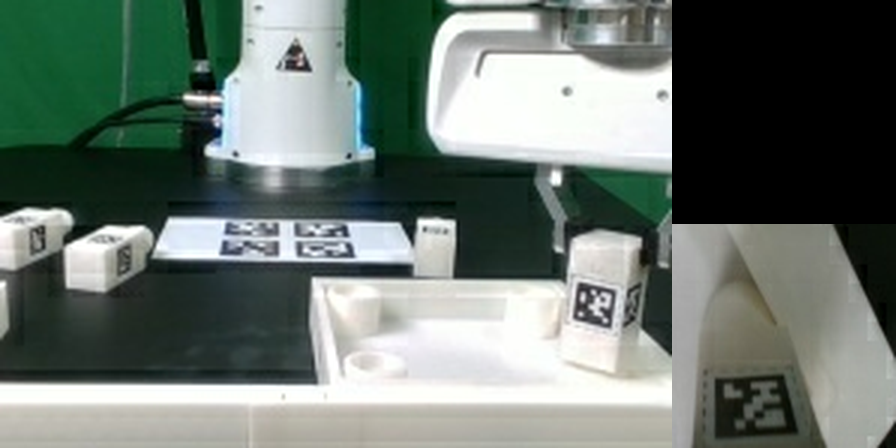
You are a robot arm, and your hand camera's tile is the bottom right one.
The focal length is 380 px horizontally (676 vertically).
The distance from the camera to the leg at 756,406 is 9.0 cm.
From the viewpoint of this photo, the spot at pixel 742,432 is 8.4 cm away.
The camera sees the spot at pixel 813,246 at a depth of 13.0 cm.
